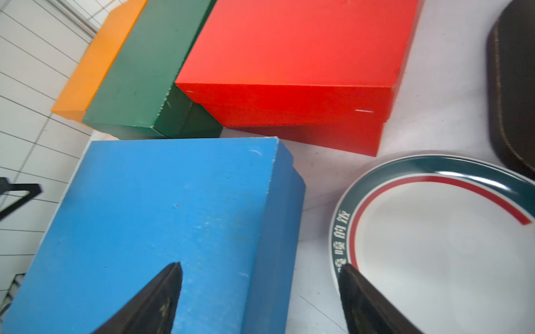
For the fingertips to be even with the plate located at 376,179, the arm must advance 11.2 centimetres.
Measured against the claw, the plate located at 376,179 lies right.
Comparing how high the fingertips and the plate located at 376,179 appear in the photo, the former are lower.
